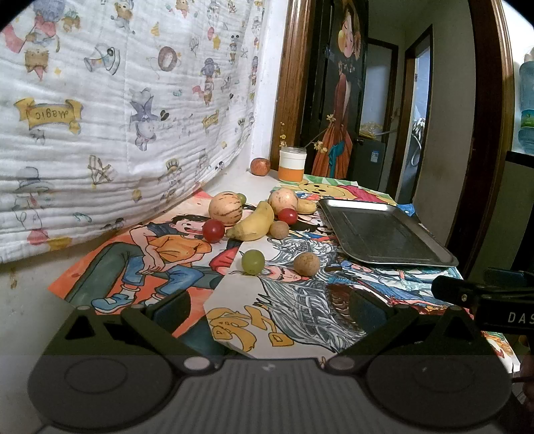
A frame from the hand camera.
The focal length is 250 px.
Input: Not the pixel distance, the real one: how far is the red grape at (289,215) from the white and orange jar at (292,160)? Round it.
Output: That's roughly 14 inches.
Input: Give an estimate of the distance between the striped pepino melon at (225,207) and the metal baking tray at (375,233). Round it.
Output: Straight line: 11 inches.
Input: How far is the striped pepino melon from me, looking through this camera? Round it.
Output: Depth: 14 inches.
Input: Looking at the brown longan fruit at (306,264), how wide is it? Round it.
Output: Approximately 1 inch.
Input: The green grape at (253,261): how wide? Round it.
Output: Best guess: 1 inch.
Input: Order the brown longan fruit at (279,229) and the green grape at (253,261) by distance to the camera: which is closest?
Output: The green grape is nearer.
